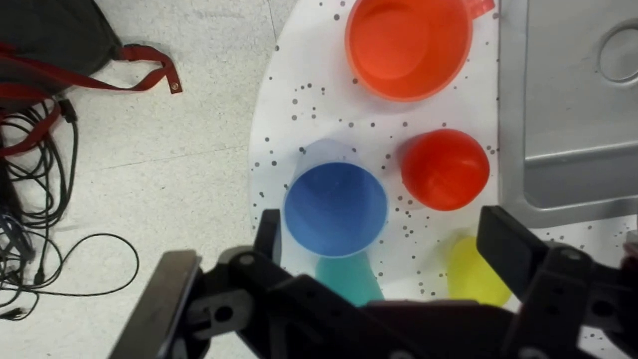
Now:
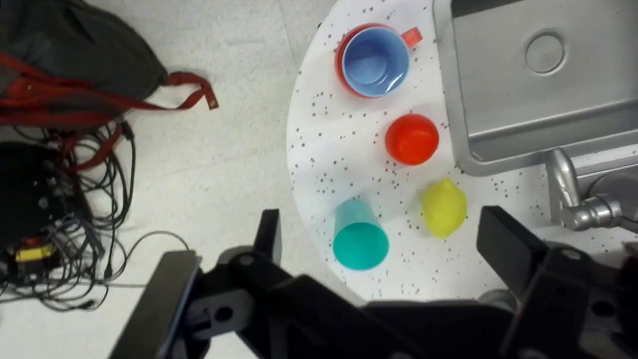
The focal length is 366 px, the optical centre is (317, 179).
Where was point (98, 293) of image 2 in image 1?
[27, 301]
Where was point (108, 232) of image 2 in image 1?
[41, 231]
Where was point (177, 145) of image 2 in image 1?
[130, 133]
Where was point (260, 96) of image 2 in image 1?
[233, 84]
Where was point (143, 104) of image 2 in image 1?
[89, 81]
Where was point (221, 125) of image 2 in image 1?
[184, 114]
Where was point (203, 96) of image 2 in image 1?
[164, 77]
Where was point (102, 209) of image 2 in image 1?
[35, 203]
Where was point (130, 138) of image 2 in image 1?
[72, 121]
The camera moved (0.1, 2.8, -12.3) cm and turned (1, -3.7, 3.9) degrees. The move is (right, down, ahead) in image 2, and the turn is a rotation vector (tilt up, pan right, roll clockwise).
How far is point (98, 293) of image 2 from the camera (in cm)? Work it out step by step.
Match in image 1: (27, 301)
Lens distortion: small
With the camera's turn undone = (27, 301) rotated by (-1, 3.7, -3.9) degrees = (71, 320)
Parallax in x = 71 - 98 = -27 px
Pixels from centre = 71 - 317 = -246 px
Depth = (focal length × move right - pixels from centre × move ahead) / parallax = (366 × 0.1 - (-246) × (-12.3)) / (-27) = (36.6 - 3025.8) / (-27) = -2989.2 / (-27) = 110.7 cm
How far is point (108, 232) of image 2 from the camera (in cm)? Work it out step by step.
Match in image 1: (41, 231)
Lens distortion: small
With the camera's turn undone = (41, 231) rotated by (-1, 3.7, -3.9) degrees = (80, 252)
Parallax in x = 80 - 108 = -28 px
Pixels from centre = 80 - 317 = -237 px
Depth = (focal length × move right - pixels from centre × move ahead) / parallax = (366 × 0.1 - (-237) × (-12.3)) / (-28) = (36.6 - 2915.1) / (-28) = -2878.5 / (-28) = 102.8 cm
